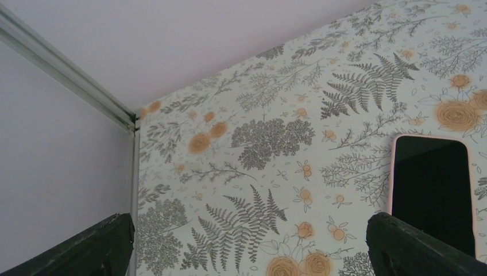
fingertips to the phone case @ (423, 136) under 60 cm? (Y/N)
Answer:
Y.
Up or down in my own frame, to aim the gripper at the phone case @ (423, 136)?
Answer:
Down.
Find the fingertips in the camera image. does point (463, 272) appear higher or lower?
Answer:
Lower.
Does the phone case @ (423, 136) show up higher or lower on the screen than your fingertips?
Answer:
Higher.
